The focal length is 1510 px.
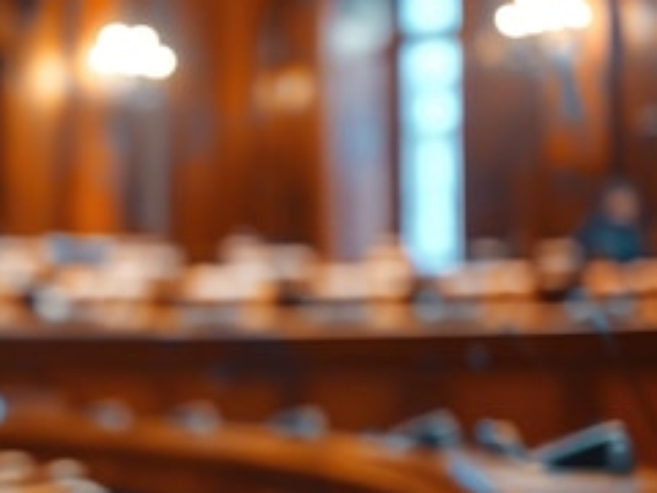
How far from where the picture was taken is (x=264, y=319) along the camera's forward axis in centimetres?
801

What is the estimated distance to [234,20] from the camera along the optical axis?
10.5 meters

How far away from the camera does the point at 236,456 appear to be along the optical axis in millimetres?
2891

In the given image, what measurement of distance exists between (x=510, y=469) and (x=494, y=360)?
6.27 ft

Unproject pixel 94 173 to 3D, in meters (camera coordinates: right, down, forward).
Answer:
(-1.53, -0.48, 9.76)

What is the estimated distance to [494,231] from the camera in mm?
9447

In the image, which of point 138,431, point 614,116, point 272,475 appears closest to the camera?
point 272,475

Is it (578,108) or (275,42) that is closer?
(578,108)

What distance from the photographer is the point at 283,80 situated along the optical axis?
34.1ft

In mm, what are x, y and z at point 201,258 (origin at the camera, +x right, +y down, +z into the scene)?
(-878, 84, 10382)

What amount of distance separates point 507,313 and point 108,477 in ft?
14.8

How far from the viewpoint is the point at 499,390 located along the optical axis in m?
4.33

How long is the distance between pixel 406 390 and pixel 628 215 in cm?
420

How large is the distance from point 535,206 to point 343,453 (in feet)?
21.7

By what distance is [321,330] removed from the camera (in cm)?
495

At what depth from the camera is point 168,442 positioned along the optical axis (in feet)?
10.3

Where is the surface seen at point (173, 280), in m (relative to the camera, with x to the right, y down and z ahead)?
(-0.96, 0.21, 9.37)

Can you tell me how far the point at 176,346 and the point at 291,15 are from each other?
558 cm

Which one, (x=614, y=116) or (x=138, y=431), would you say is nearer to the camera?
(x=138, y=431)

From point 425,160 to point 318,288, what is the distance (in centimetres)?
150

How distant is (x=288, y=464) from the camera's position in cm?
271

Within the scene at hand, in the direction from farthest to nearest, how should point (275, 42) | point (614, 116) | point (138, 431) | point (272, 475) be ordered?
1. point (275, 42)
2. point (614, 116)
3. point (138, 431)
4. point (272, 475)
